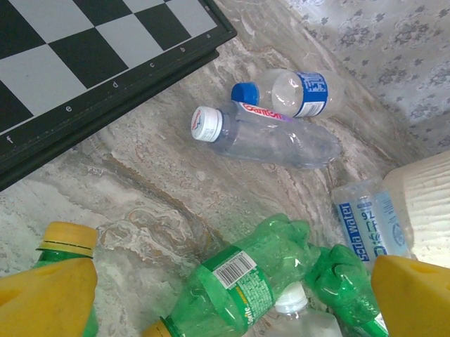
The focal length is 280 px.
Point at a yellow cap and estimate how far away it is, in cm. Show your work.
Location: (66, 236)
Opposite edges: (66, 251), (70, 222)
Apparent span = √((70 − 66)² + (251 − 222)²) = 29 px
Real span ≈ 1.7 cm
Distance = focal length × real span / apparent span = 280 × 1.7 / 29 = 16.4 cm
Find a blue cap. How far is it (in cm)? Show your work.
Location: (246, 93)
Opposite edges: (231, 93), (258, 93)
Apparent span = 258 − 231 = 27 px
Real span ≈ 3.1 cm
Distance = focal length × real span / apparent span = 280 × 3.1 / 27 = 32.1 cm
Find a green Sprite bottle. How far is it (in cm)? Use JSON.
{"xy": [338, 279], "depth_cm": 26.8}
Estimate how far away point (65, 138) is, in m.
0.208
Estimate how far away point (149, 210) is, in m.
0.238
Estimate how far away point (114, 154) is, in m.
0.235
